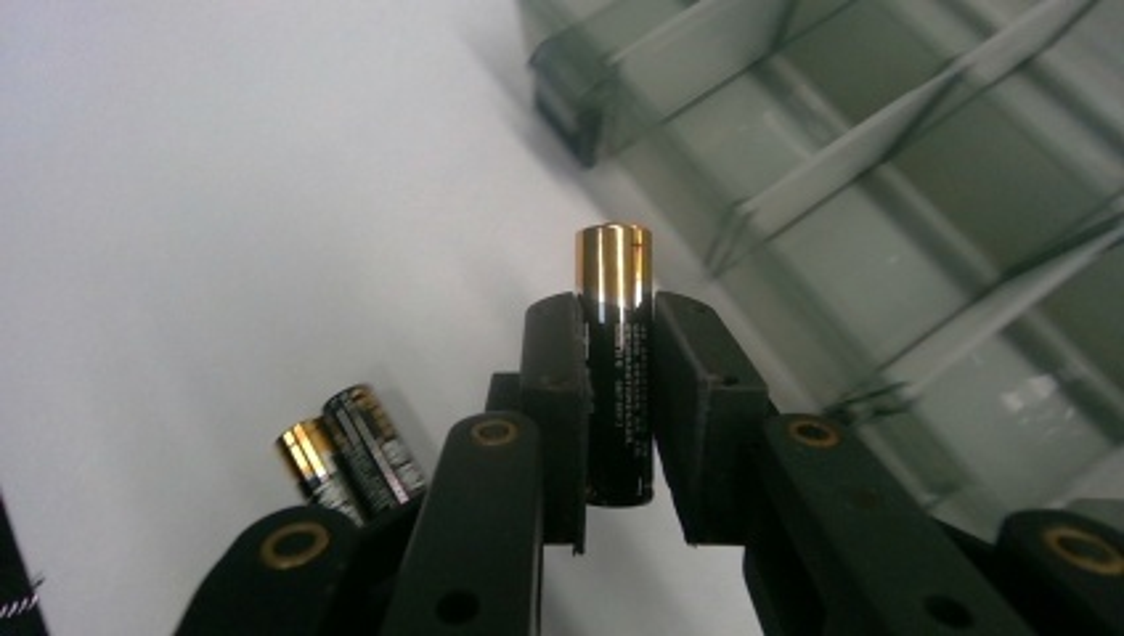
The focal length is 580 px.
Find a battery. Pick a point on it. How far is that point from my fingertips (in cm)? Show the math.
Where the fingertips would meet: at (606, 361), depth ~ 11.2 cm
Battery: at (613, 245), depth ~ 9.9 cm
Ahead = object depth - fingertip depth = 9.9 - 11.2 = -1.3 cm
Right of the fingertips ~ 0.0 cm
Down from the fingertips ~ -2.1 cm
Straight-line distance = sqrt(ahead**2 + right**2 + down**2) = sqrt((-1.3)**2 + 0.0**2 + (-2.1)**2) = 2.5 cm
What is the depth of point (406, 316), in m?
0.17
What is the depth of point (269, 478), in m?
0.15
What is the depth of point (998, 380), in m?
0.15
